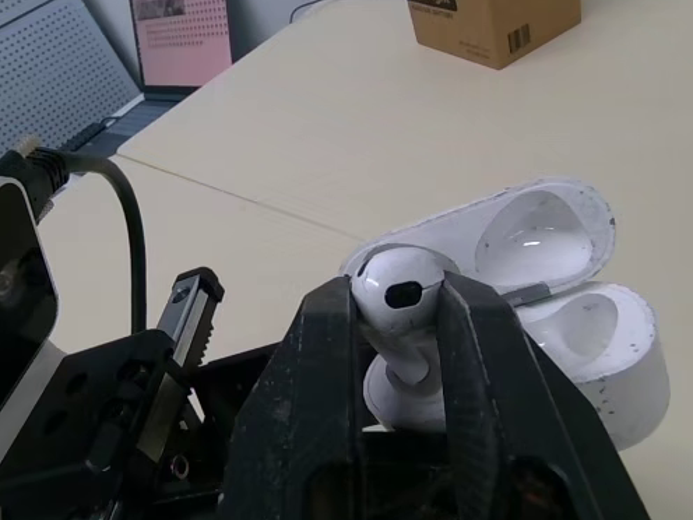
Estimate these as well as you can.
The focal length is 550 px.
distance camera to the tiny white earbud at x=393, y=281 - 9.3 cm.
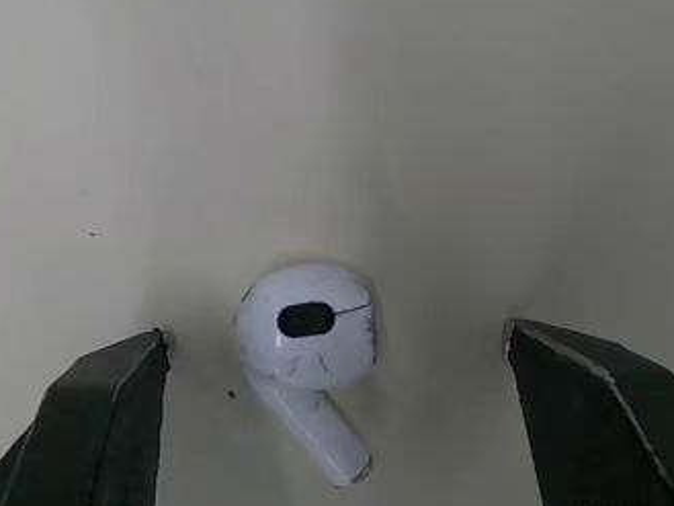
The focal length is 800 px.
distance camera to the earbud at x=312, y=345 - 9.6 cm.
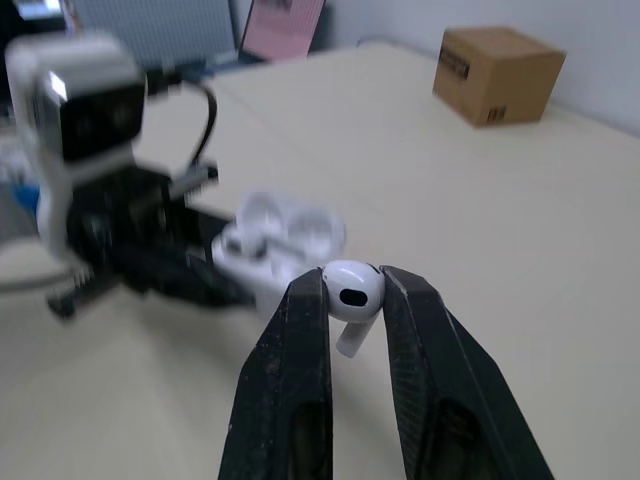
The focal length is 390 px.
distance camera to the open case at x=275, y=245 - 16.6 cm.
